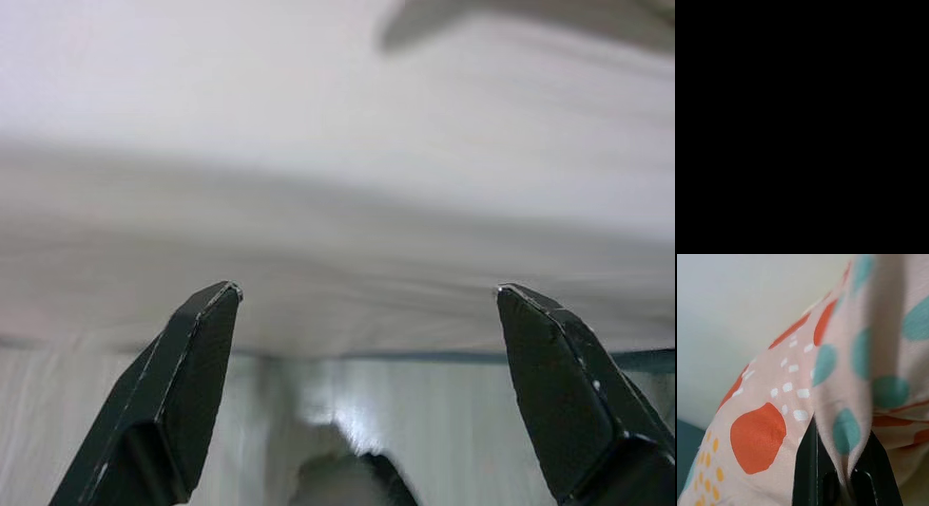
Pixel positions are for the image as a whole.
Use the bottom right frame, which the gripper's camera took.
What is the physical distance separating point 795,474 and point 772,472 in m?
0.06

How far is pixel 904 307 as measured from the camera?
67 millimetres

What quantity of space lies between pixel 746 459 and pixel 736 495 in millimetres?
32

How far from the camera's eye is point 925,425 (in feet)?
0.30

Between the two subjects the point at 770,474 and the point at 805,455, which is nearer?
the point at 805,455

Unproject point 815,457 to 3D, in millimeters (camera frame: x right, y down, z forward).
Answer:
(4, 25, 70)

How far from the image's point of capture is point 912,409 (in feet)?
0.25

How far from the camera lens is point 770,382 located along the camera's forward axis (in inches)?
6.21

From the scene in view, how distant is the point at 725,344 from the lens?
2.910ft

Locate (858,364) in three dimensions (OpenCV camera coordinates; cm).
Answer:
(1.8, -0.5, 6.9)

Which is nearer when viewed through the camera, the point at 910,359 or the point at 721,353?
the point at 910,359

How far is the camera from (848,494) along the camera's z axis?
6.6 cm

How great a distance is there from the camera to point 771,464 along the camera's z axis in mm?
127

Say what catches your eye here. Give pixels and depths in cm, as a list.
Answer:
- fabric [847,411]: 6.9 cm

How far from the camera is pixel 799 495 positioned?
6.5 centimetres

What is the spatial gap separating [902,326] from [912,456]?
79 millimetres

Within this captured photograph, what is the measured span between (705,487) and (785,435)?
0.452ft
